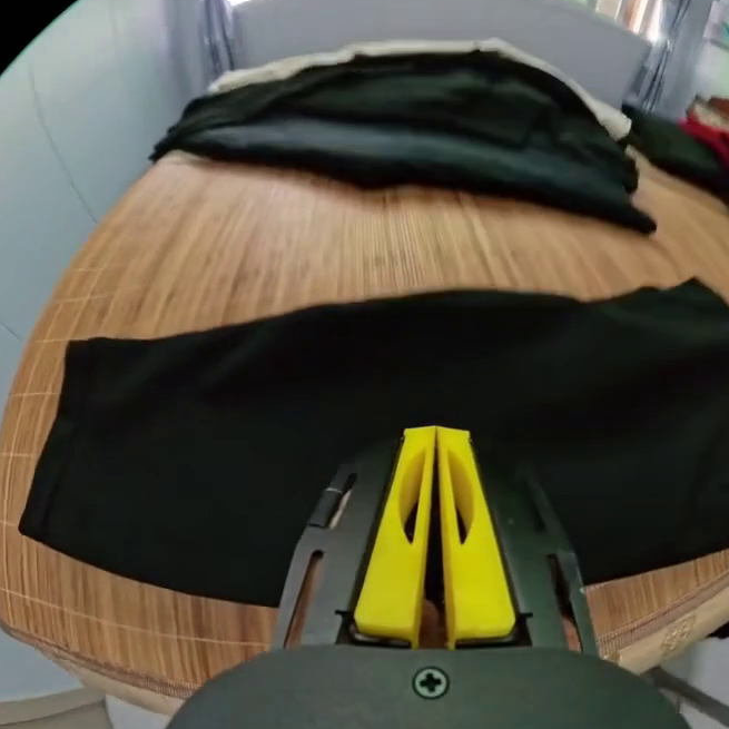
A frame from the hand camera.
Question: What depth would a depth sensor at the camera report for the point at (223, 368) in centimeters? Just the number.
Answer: 30.2

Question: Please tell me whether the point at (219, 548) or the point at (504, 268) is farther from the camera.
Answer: point at (504, 268)

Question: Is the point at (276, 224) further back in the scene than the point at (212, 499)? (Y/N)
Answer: Y

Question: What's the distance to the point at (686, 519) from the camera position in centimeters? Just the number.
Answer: 16.4

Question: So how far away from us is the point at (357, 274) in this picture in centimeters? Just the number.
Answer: 39.4

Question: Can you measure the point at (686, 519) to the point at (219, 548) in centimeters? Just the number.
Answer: 43.0

